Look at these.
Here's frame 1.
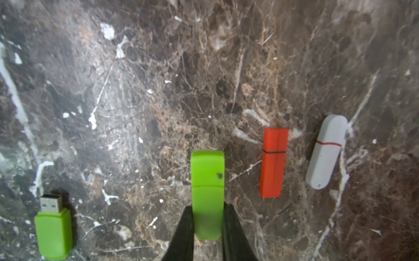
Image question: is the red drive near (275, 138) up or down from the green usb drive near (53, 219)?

up

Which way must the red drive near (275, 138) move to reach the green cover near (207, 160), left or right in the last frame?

left

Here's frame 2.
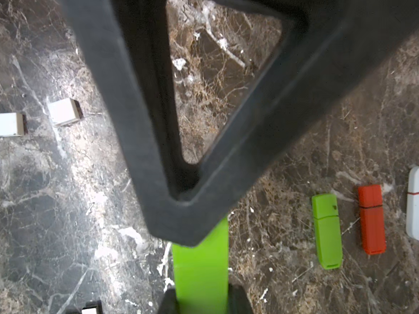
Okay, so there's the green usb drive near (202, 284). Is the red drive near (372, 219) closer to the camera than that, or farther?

farther

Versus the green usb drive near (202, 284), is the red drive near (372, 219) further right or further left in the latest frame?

right

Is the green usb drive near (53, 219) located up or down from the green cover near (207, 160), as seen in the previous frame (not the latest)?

down

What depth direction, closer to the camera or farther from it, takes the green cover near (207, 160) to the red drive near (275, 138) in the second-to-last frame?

farther

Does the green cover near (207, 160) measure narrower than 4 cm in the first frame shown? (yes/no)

Yes

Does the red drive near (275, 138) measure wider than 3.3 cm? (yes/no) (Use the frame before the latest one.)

No

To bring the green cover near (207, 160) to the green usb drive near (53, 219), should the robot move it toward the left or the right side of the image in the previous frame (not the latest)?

left

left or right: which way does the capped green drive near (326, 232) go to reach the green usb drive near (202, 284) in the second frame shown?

left

